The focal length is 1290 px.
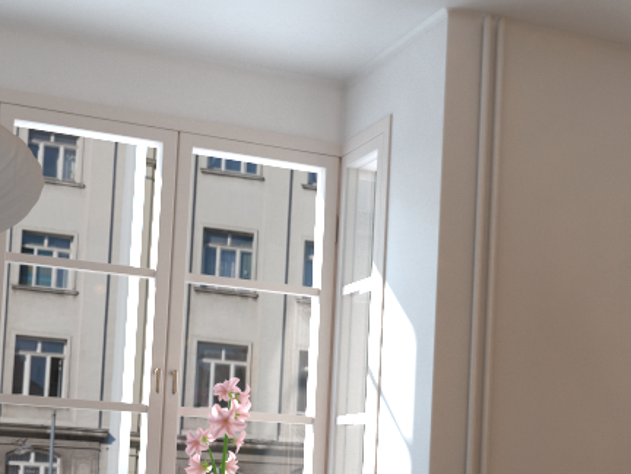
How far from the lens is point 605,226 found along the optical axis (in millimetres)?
4790

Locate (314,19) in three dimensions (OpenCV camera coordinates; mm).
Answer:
(2, -782, 4879)

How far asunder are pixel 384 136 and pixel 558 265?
872mm

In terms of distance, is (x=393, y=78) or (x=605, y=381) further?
(x=393, y=78)

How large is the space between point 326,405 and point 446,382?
0.95m

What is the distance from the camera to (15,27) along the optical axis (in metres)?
5.10

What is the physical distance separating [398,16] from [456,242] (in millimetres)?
861

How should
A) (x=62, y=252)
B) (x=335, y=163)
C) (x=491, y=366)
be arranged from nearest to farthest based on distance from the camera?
(x=491, y=366)
(x=335, y=163)
(x=62, y=252)

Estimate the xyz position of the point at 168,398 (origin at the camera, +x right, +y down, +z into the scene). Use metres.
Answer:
(-0.57, 0.63, 5.05)

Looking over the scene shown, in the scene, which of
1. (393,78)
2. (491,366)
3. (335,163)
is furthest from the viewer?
(335,163)

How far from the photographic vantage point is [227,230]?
5644 cm

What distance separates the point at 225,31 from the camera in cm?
506

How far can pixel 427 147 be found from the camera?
4718 mm

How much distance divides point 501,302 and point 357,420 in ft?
2.69

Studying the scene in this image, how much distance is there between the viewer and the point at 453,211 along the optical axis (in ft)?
15.0

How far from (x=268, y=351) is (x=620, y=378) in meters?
50.8

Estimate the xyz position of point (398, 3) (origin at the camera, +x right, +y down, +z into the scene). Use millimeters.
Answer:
(294, -808, 4680)

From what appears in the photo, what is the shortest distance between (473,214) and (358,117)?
0.96m

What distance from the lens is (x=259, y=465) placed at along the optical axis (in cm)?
5400

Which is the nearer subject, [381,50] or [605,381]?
[605,381]

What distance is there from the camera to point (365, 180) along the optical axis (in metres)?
30.8

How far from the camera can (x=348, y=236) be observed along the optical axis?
1848cm
